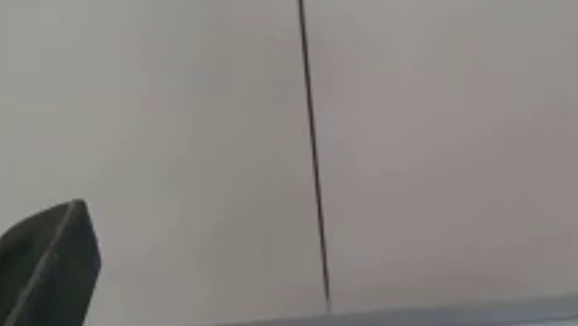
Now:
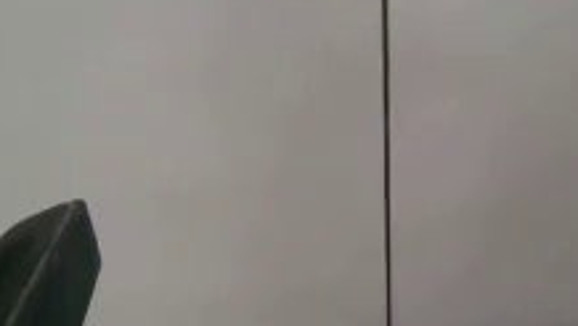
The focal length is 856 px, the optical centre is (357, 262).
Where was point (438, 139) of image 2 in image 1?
[346, 22]
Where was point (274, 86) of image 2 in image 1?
out of view
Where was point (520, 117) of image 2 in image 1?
out of view
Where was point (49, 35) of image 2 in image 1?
out of view
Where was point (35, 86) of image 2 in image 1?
out of view
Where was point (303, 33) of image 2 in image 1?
out of view
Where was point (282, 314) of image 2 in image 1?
[223, 206]
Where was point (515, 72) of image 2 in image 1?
out of view
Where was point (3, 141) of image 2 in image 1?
out of view
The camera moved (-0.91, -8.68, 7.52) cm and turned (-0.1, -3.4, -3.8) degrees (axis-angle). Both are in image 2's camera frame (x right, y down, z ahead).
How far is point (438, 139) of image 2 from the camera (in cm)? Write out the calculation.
Same point in image 1: (346, 22)
Lens distortion: small
Without the rotation = (346, 22) rotated by (0.1, 3.4, 3.8) degrees = (413, 21)
Shift in y = 21 − 139 = -118 px
Pixels from centre = 21 − 262 = -241 px
Depth = (focal length × move down − pixels from centre × move ahead) ÷ shift = (856 × (-8.68) − (-241) × 7.52) ÷ (-118) = (-7430.08 − (-1812.32)) ÷ (-118) = -5617.76 ÷ (-118) = 47.6 cm
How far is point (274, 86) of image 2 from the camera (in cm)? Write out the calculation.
Same point in image 1: out of view, so can't triangulate
Depth by eye ≈ 44.7 cm
